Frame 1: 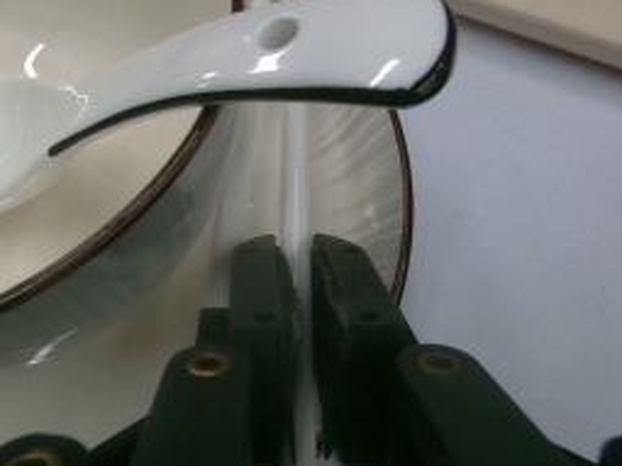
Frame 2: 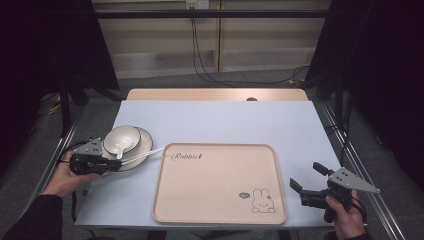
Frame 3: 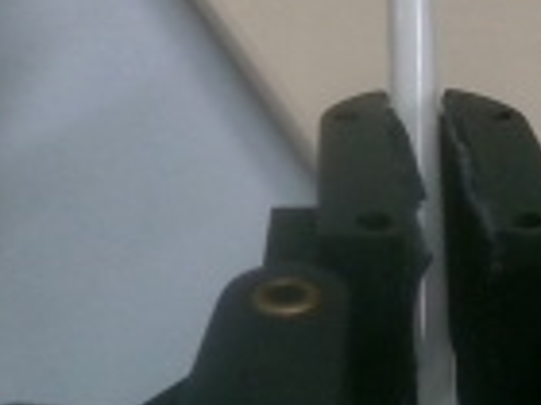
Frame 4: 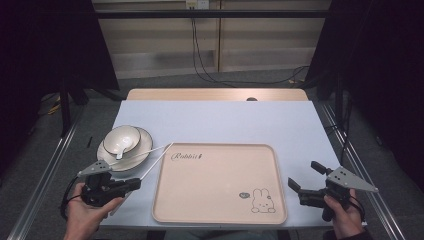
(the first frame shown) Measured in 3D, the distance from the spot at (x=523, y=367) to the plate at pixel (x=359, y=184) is 6.1 cm.
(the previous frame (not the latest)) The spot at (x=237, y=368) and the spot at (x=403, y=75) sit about 6.0 cm from each other.
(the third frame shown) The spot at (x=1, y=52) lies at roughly 19.5 cm from the camera.
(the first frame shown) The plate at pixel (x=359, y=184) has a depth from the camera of 12.8 cm.
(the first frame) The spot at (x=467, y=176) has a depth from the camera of 16.1 cm.
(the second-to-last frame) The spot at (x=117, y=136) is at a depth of 19.2 cm.
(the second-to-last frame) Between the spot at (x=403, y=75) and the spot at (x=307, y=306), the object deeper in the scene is the spot at (x=403, y=75).
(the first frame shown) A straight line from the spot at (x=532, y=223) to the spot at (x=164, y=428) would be 12.7 cm long.
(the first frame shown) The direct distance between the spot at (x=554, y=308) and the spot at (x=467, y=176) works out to 4.3 cm.
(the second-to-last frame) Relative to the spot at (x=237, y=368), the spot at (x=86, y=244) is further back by 11.5 cm.
